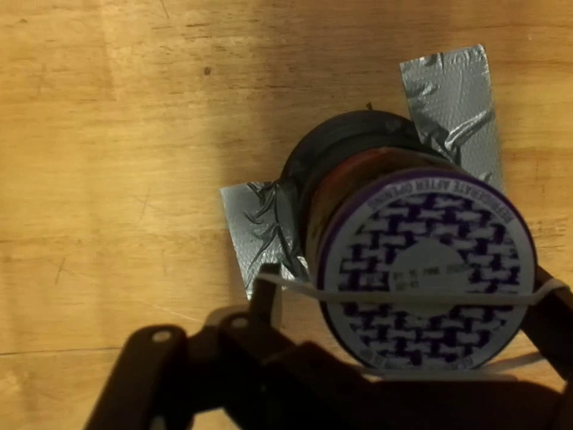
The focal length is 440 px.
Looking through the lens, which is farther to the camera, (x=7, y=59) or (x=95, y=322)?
(x=95, y=322)

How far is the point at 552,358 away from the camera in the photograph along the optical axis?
5.08 inches

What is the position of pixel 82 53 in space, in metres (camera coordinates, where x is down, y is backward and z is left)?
(-0.089, -0.249, 0.111)

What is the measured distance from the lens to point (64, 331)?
283 millimetres

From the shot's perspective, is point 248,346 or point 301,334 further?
point 301,334

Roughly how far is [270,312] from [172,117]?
16.2 cm

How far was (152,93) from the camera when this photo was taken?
0.25 m

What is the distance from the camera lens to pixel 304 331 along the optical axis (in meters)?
0.28

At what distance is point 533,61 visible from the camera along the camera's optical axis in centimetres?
23.8

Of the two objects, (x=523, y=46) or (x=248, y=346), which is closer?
(x=248, y=346)

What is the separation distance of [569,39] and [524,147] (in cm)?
6.3

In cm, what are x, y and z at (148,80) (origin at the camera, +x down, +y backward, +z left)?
(-7.5, -25.0, 7.6)

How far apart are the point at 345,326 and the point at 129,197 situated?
0.588ft

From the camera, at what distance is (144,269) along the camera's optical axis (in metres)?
0.27

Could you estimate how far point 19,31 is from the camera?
24.8cm

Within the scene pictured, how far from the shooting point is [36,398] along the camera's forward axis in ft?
0.96

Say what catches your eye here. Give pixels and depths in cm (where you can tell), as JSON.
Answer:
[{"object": "rubber band", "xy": [439, 300]}, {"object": "lid", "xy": [427, 251], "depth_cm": 12.2}]
